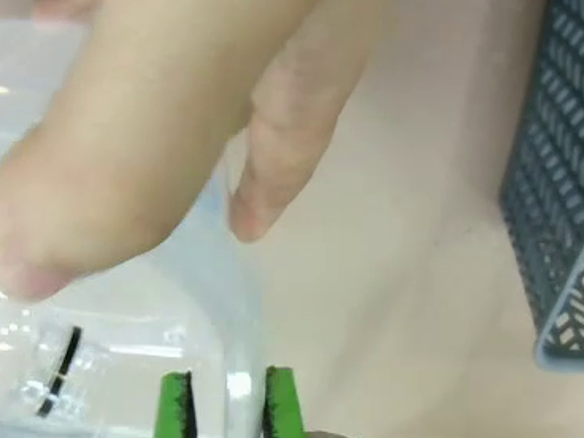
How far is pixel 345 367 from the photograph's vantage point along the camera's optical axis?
1.577ft

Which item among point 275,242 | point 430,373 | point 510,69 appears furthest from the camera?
point 430,373

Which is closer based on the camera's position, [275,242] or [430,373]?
[275,242]

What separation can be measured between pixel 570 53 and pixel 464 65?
0.236 feet

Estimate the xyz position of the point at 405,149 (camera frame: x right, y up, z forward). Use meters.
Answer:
(0.072, 0.044, 0.361)

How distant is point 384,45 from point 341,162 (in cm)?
8.2

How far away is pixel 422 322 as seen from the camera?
1.476ft

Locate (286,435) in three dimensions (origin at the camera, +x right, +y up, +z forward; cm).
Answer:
(-0.1, -4.7, 11.9)

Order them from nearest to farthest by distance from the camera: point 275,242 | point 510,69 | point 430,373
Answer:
point 510,69 → point 275,242 → point 430,373

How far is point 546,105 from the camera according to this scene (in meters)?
0.303

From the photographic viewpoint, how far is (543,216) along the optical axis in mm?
297

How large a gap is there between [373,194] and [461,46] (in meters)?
0.114

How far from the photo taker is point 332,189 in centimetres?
37.8

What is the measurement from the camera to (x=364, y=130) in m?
0.353

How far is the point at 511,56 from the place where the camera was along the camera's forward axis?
0.323 meters

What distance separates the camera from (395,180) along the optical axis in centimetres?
37.4

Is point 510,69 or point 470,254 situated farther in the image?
point 470,254

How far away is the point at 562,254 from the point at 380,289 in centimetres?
18.2

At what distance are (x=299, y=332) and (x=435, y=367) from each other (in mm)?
130

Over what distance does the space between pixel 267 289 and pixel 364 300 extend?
7.5cm

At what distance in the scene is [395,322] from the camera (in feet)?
1.477

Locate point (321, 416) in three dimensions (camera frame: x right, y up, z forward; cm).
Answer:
(3.1, -18.6, 52.3)
